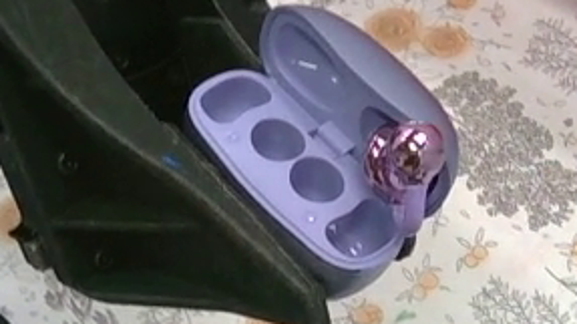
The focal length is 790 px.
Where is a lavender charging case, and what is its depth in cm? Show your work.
Location: (292, 129)
Opposite edges: (262, 205), (403, 65)
Apparent span = sqrt((403 - 262)^2 + (205 - 65)^2) = 199 px
True span: about 4.6 cm
Distance from the camera = focal length * true span / apparent span = 790 * 4.6 / 199 = 18.3 cm
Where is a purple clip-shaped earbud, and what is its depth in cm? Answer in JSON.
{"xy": [403, 153], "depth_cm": 16.6}
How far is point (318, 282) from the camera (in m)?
0.184
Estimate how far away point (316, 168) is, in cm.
19.0
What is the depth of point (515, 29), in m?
0.551
